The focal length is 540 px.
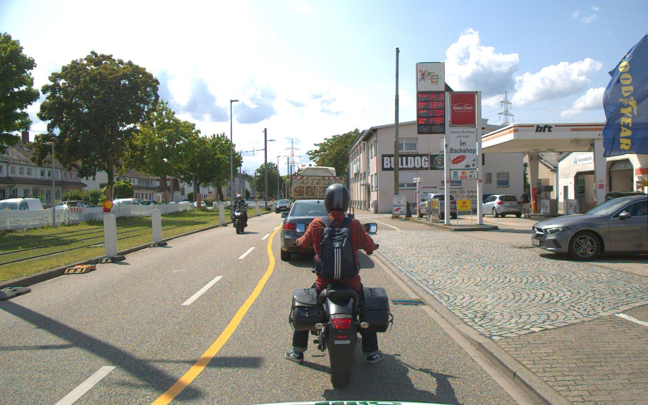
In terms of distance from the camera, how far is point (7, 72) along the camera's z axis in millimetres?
23876

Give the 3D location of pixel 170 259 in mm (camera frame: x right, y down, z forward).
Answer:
(-4159, 1501, 14249)

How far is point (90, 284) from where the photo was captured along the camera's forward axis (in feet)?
34.6

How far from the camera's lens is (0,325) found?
703cm

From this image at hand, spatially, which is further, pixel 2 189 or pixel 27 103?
pixel 2 189

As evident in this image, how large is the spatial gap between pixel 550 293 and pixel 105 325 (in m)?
6.36

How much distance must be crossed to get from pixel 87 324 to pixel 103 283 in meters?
3.85

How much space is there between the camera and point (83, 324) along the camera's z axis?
694 cm

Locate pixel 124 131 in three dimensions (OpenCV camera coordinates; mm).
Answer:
(-16542, -5191, 43934)

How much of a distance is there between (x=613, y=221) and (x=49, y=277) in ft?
40.2

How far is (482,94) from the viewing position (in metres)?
25.9

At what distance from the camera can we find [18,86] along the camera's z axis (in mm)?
24643

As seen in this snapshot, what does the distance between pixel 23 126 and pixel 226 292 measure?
2362cm

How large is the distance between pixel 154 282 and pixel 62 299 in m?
1.78

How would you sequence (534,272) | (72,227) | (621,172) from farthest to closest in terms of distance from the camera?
1. (621,172)
2. (72,227)
3. (534,272)

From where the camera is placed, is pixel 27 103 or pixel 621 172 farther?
pixel 621 172

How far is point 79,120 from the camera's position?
38.5 metres

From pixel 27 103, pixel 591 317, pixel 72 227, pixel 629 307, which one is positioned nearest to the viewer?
pixel 591 317

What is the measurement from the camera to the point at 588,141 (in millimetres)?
31005

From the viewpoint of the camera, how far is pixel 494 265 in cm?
1153

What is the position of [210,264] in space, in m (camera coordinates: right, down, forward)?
(-2.84, 1.48, 12.99)

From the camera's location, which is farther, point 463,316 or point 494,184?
point 494,184

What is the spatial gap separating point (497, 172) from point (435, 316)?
5589cm
